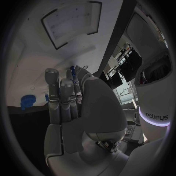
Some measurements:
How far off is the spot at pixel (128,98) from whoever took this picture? Around 2.851 m.
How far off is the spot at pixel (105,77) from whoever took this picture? Around 1.394 m.
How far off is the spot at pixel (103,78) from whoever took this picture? Around 1.396 m.
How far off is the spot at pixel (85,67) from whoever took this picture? Around 0.162 m.
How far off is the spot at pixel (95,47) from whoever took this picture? Around 0.114 m.
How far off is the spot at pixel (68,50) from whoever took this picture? Around 0.084 m.
